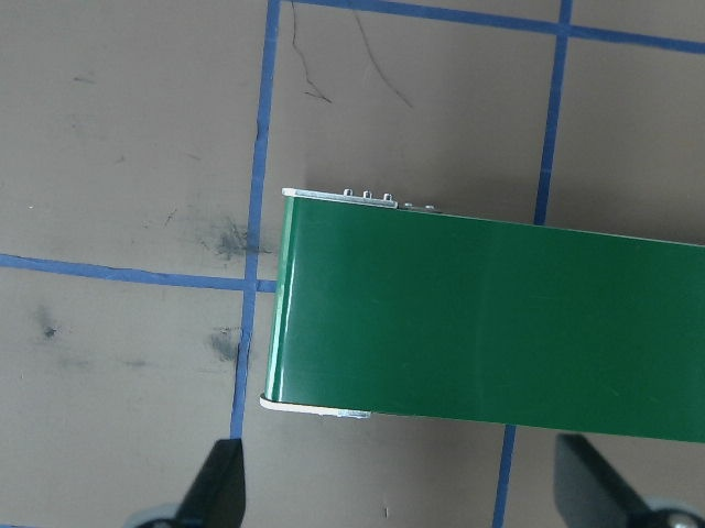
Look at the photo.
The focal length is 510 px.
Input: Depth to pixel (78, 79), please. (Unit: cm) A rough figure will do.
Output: 41
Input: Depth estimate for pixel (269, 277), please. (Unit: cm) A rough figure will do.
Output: 43
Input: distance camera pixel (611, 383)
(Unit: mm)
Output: 381
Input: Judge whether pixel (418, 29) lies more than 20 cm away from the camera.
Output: Yes.
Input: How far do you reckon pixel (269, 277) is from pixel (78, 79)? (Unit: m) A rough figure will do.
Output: 0.22
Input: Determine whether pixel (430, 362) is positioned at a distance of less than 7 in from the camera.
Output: No.
